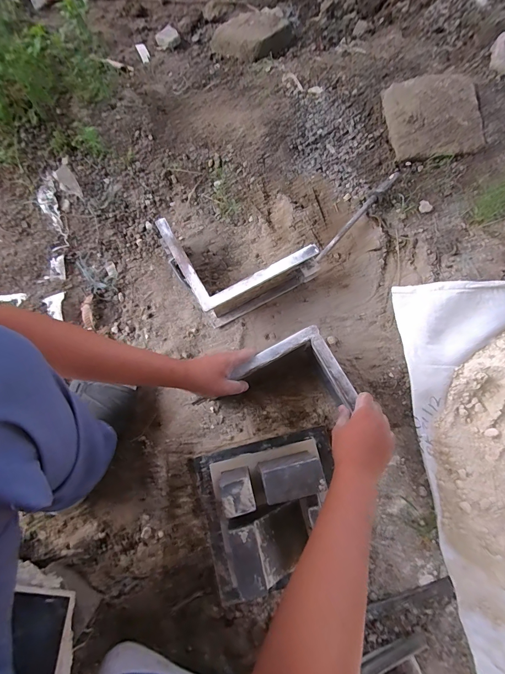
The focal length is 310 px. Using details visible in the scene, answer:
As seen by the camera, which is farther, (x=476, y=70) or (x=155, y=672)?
(x=476, y=70)

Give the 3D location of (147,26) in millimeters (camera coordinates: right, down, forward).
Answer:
(-387, -1144, 1152)

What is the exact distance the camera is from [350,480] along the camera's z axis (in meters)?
0.406

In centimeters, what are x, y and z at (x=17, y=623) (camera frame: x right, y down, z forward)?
(-30.9, 37.6, 41.1)

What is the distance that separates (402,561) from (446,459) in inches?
7.90

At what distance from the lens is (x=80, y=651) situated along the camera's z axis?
518 millimetres

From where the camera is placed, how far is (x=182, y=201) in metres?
0.732

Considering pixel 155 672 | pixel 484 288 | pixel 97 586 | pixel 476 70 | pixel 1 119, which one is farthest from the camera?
pixel 476 70

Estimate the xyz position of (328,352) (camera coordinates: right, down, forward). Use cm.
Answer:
(13.1, 2.6, 54.0)

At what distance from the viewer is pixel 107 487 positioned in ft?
1.938

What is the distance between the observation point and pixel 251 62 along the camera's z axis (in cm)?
100.7

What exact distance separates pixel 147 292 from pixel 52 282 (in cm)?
19.7

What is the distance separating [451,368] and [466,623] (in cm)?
43.4

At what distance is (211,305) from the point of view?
569 mm

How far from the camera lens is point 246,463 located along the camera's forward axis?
0.571m

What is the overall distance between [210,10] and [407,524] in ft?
5.618

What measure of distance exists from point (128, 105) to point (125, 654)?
1.087 meters

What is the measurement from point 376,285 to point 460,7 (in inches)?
36.09

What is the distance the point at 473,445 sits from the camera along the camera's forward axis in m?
0.591

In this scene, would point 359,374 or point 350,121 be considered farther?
point 350,121

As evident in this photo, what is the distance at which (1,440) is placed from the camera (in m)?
0.178

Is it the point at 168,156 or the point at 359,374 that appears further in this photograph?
the point at 168,156

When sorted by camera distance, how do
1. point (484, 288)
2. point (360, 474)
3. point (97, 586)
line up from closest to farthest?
point (360, 474)
point (97, 586)
point (484, 288)
